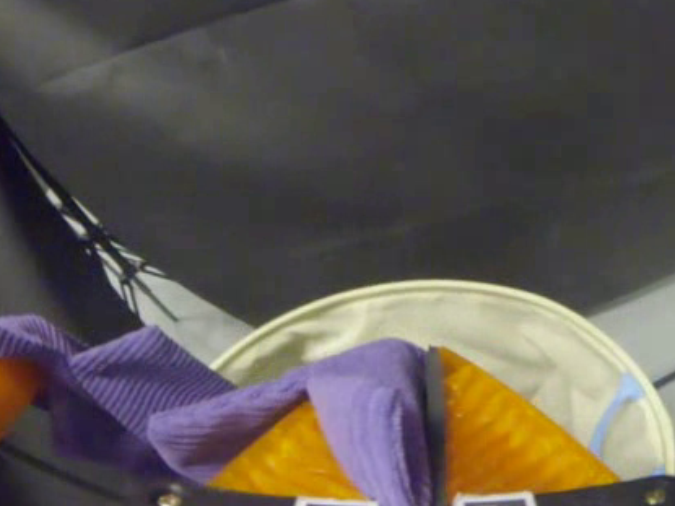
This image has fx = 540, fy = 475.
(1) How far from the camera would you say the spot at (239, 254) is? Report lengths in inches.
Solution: 28.8 inches
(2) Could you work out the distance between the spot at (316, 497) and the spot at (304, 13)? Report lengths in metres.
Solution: 0.501 metres
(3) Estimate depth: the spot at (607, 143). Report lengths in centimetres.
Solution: 55.3 centimetres
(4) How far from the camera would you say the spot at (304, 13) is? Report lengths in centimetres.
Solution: 47.2 centimetres
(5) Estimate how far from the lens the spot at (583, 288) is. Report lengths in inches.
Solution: 30.5 inches
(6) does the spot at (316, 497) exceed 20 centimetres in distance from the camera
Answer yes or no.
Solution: no
